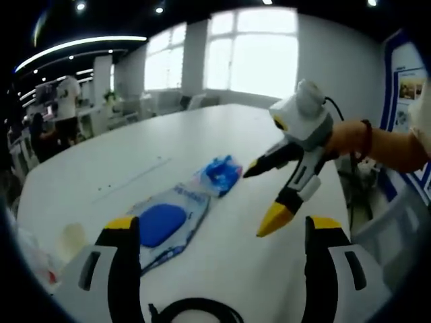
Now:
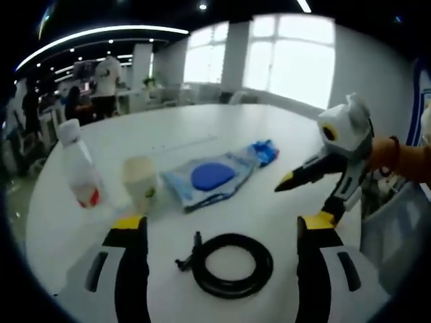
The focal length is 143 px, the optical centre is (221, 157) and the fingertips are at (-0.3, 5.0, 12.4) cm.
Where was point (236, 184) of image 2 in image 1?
[188, 233]
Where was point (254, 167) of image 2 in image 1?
[210, 200]
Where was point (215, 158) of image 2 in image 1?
[163, 196]
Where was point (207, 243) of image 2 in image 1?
[165, 311]
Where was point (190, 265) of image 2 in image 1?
out of view
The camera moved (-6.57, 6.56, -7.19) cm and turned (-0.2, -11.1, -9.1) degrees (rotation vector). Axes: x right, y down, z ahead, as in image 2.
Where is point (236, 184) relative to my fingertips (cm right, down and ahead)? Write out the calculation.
Same point in image 1: (188, 233)
Lens distortion: too large to triangulate
Depth ≈ 30.4 cm
Right of the camera = (x - centre x) * depth / focal length = (236 - 221) * 30.4 / 143 = 3.2 cm
Down from the camera = (y - centre y) * depth / focal length = (184 - 157) * 30.4 / 143 = 5.7 cm
From the fingertips = (right, down, depth) - fingertips = (3.2, 5.7, 30.4) - (-0.3, 5.0, 12.4) = (3.5, 0.7, 18.0) cm
Between the fingers? no
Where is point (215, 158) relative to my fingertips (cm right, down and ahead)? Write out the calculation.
Same point in image 1: (163, 196)
Lens distortion: too large to triangulate
Depth ≈ 38.0 cm
Right of the camera = (x - centre x) * depth / focal length = (215 - 221) * 38.0 / 143 = -1.6 cm
Down from the camera = (y - centre y) * depth / focal length = (158 - 157) * 38.0 / 143 = 0.3 cm
From the fingertips = (right, down, depth) - fingertips = (-1.6, 0.3, 38.0) - (-0.3, 5.0, 12.4) = (-1.3, -4.7, 25.6) cm
Between the fingers? no
